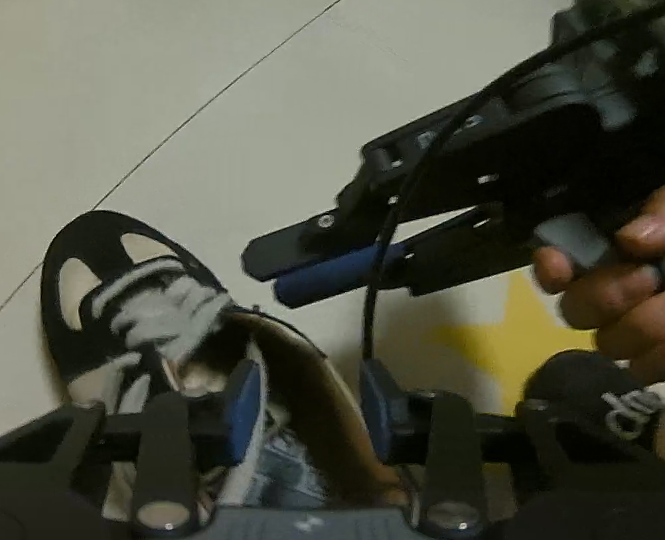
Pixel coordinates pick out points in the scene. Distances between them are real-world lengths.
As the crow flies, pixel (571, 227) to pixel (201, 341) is 15.7 cm.
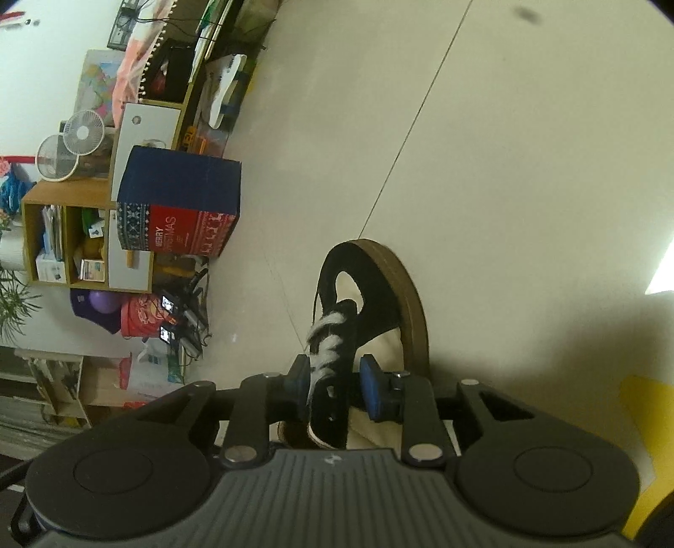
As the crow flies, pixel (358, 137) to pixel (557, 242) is 24.8 cm.
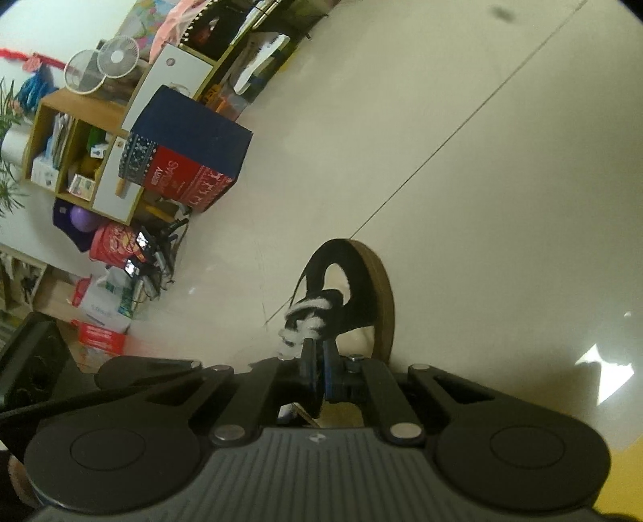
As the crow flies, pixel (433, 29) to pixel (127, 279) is 202.6 cm.
